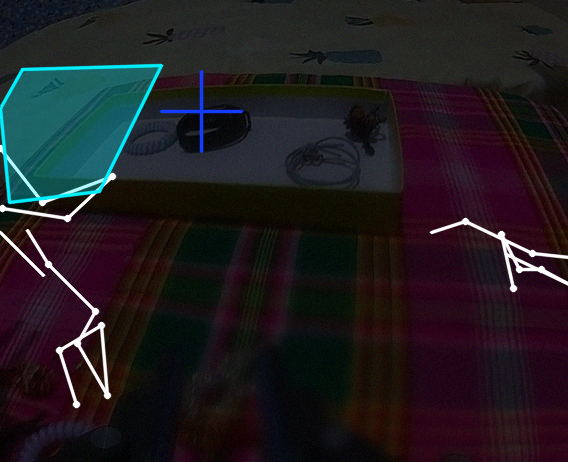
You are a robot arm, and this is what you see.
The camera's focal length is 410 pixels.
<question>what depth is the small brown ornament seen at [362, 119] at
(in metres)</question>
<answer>0.325 meters</answer>
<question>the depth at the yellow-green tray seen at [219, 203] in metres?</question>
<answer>0.267 meters</answer>
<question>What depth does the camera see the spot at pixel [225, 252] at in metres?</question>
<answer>0.256 meters</answer>
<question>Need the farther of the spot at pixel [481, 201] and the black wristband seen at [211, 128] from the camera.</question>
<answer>the black wristband seen at [211, 128]</answer>
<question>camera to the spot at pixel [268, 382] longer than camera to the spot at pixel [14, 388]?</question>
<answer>nope</answer>
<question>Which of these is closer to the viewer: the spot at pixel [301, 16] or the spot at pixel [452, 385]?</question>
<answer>the spot at pixel [452, 385]</answer>
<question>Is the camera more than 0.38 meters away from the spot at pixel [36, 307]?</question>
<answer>nope</answer>
